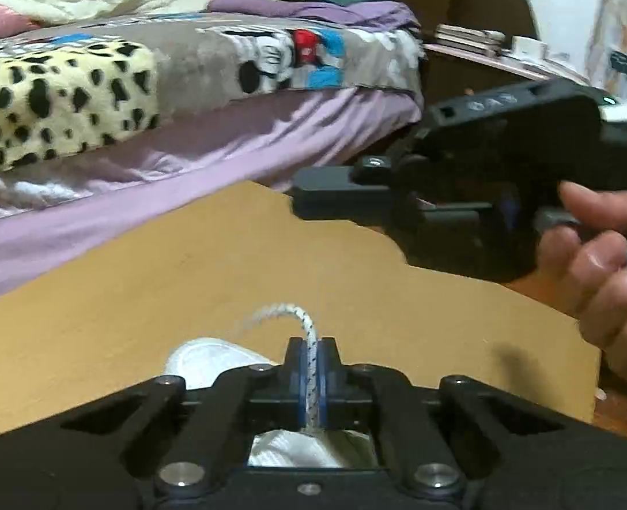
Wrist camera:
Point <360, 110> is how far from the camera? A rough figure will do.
approximately 38 inches
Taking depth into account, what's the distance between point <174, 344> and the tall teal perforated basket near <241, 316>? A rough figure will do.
I don't see any tall teal perforated basket in this image.
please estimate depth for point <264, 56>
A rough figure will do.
approximately 27 inches
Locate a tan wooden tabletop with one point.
<134, 293>
